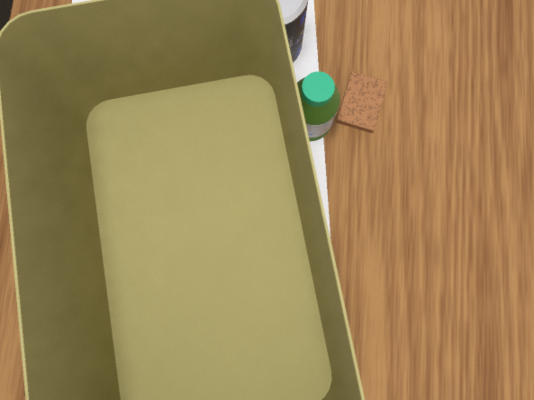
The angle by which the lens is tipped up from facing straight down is 9 degrees.
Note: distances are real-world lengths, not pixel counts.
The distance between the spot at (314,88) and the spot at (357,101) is 0.109 m.
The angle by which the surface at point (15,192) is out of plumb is 0 degrees.
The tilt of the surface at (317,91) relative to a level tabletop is 0 degrees.
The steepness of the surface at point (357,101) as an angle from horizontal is 0 degrees.
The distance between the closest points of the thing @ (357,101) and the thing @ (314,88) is 0.005 m.
